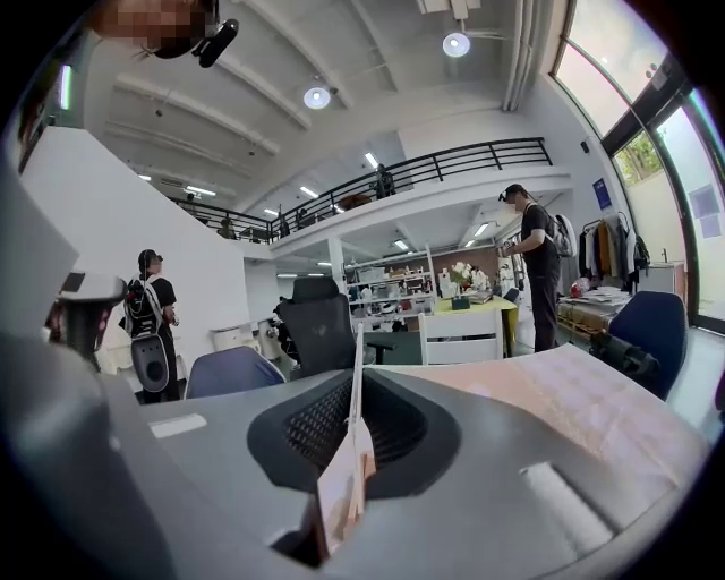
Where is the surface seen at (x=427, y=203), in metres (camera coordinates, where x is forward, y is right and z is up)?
(2.975, 1.274, 1.595)

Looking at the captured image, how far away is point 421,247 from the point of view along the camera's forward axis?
6860 mm

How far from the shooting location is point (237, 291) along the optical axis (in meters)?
2.577

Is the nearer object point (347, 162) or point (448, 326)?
point (448, 326)

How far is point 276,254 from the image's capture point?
477.1 cm

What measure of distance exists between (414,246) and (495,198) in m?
3.985

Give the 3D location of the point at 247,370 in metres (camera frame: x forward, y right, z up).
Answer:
(0.640, -0.520, -0.389)

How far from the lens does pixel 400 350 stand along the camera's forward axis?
9.027 ft

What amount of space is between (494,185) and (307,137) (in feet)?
17.473

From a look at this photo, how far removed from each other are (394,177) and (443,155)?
138.0cm

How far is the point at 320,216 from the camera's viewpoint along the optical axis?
4.517 metres

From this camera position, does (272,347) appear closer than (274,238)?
Yes

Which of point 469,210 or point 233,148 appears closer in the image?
point 469,210

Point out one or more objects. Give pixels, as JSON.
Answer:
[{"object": "card", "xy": [346, 477]}, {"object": "person", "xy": [532, 266]}]

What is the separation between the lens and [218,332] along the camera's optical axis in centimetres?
186.0

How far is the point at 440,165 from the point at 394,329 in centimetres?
378.6

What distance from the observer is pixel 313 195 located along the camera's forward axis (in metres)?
6.556

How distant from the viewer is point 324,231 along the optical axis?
399.2 centimetres
